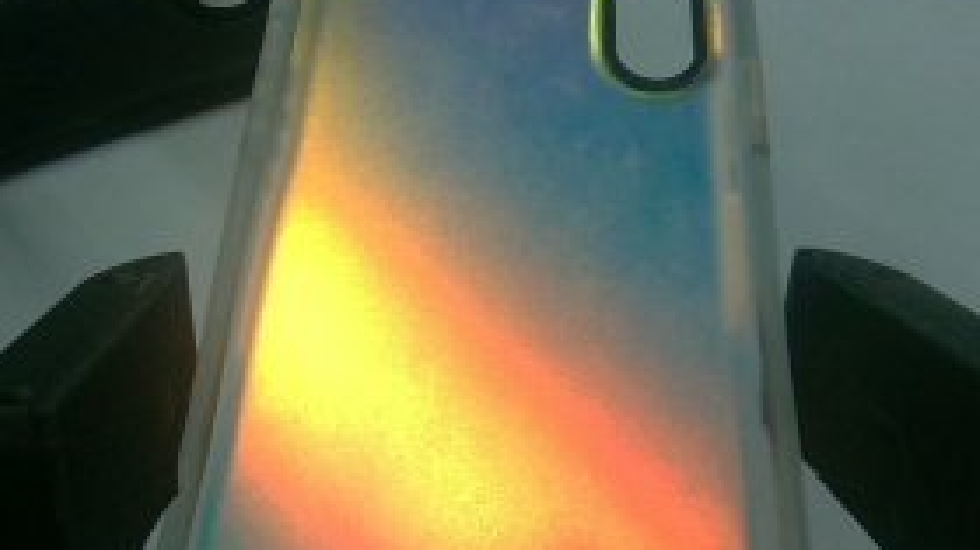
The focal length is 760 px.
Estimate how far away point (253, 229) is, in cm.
9.3
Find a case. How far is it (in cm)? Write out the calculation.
Pixel: (498, 383)
Edges: (208, 311), (782, 311)
Size in pixels = 782 - 208 = 574 px
True size ~ 6.9 cm
Depth = focal length * true size / size in pixels = 760 * 6.9 / 574 = 9.1 cm
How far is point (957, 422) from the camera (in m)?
0.070
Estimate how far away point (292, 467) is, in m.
0.083
